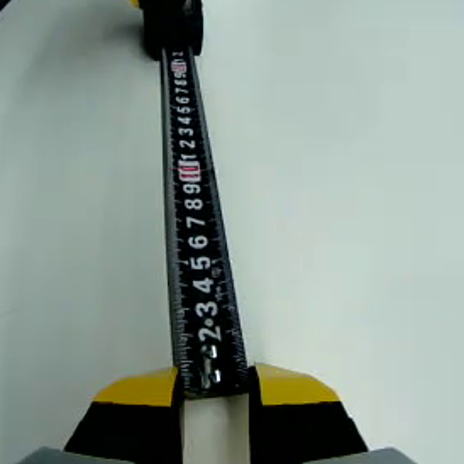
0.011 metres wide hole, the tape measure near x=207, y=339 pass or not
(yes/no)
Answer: no
